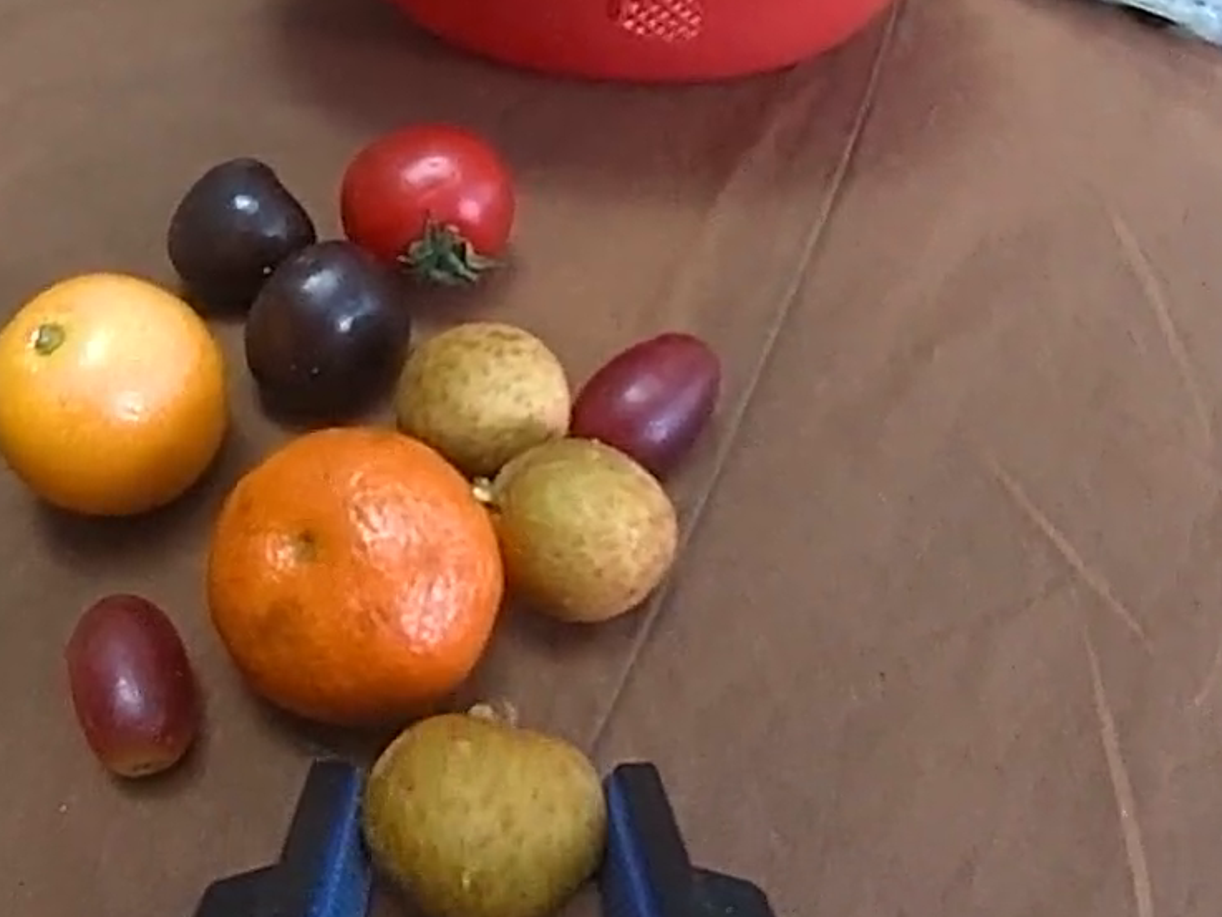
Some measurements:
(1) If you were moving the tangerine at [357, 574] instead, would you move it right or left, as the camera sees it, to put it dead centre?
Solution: right
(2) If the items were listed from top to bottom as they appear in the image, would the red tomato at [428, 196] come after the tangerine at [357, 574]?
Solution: no
